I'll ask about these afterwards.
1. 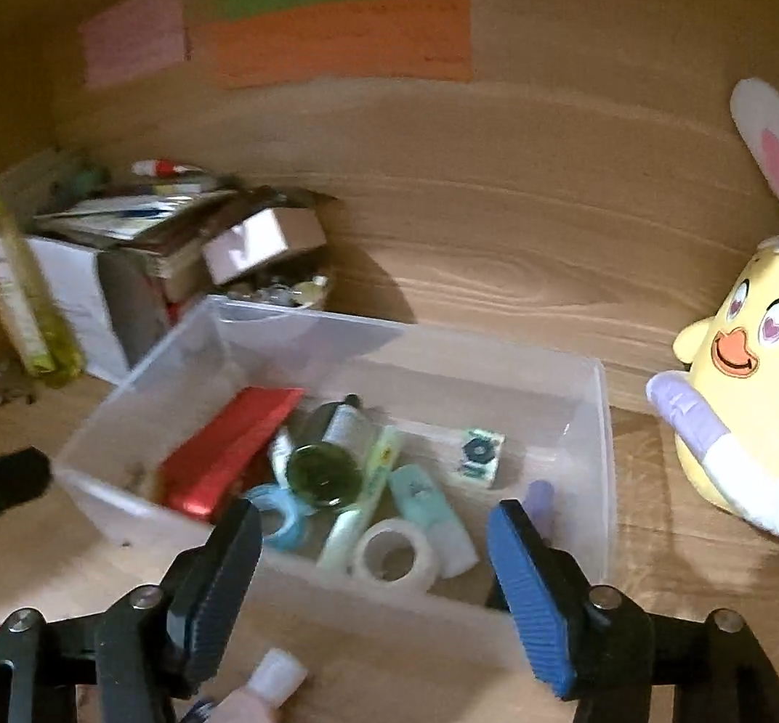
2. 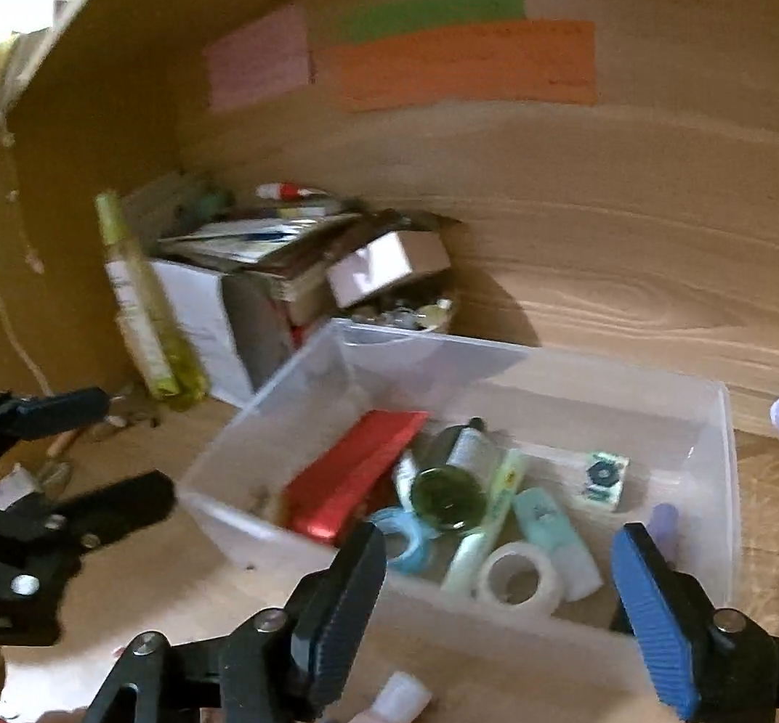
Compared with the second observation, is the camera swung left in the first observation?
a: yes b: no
b
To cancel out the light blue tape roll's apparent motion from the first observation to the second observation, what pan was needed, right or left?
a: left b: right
b
